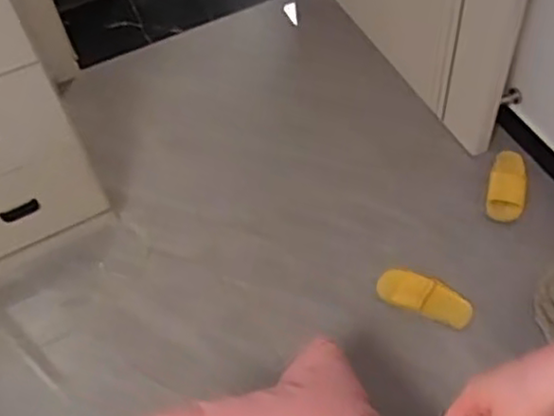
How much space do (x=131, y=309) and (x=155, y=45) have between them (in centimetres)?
87.2

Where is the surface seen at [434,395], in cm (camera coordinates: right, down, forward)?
(31.4, 36.8, 136.2)

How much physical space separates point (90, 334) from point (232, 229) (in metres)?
0.390

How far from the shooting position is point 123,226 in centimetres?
164.2

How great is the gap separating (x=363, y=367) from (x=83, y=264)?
68.9 cm

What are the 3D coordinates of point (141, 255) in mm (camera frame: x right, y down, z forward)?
(-313, 106, 1655)

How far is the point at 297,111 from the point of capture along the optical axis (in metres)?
1.837

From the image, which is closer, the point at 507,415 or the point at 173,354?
the point at 507,415

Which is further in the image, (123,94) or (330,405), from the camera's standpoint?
(123,94)

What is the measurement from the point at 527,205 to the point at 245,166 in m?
0.716

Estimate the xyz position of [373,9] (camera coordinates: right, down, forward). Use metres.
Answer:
(0.274, -0.564, 1.871)

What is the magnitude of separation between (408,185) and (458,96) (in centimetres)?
27.9

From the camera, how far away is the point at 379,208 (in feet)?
5.381

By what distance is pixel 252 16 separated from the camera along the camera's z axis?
2083 mm

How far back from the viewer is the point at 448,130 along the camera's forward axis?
1.779 m

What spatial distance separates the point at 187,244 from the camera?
5.365 feet

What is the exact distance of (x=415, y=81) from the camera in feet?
5.974

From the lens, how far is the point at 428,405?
1351 millimetres

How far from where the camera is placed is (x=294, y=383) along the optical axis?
0.915m

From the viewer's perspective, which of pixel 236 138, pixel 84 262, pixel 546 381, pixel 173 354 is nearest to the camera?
pixel 546 381

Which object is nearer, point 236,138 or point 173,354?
point 173,354

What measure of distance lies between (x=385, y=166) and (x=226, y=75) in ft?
1.897

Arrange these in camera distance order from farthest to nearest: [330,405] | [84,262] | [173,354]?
[84,262] → [173,354] → [330,405]
